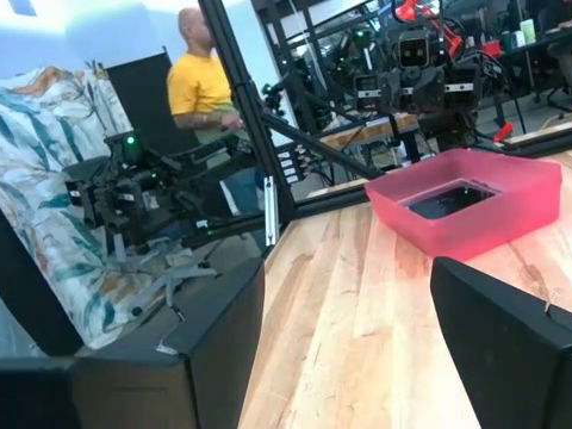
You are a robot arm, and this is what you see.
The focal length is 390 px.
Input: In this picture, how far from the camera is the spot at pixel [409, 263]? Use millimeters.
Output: Somewhere near 494 millimeters.
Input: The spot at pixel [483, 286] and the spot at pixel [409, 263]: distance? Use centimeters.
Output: Close to 43.2 centimeters.
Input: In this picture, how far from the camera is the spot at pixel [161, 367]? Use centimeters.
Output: It's about 5.4 centimeters away.
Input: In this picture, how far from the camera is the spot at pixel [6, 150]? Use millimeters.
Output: Approximately 2467 millimeters.
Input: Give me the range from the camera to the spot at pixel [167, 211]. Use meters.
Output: The camera is 0.915 meters from the spot at pixel [167, 211].
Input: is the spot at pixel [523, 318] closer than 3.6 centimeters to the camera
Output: no
